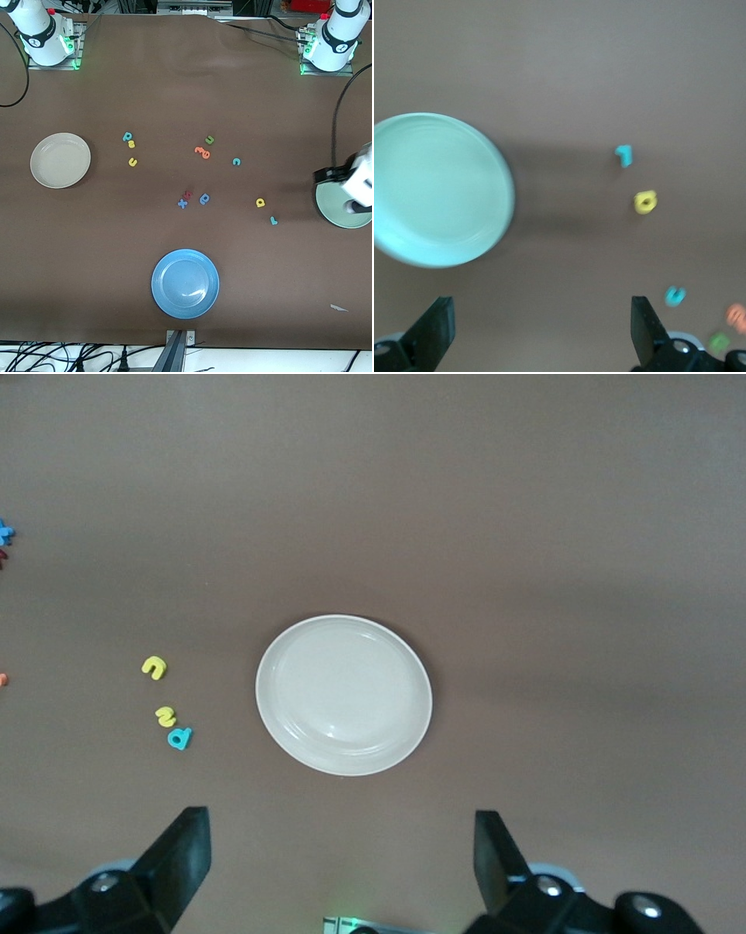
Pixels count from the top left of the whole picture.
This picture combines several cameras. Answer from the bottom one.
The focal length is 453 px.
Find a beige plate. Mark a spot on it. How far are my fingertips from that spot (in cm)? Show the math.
Where the fingertips would meet: at (346, 820), depth ≈ 16.4 cm
Beige plate: at (344, 695), depth ≈ 52.0 cm
Ahead = object depth - fingertip depth = 52.0 - 16.4 = 35.6 cm
Right of the fingertips ≈ -2.5 cm
Down from the fingertips ≈ -1.4 cm
Straight-line distance = √(ahead² + right² + down²) = √(35.6² + (-2.5)² + (-1.4)²) = 35.7 cm
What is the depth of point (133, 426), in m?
0.447
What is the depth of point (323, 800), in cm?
58.6
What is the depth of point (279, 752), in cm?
56.8
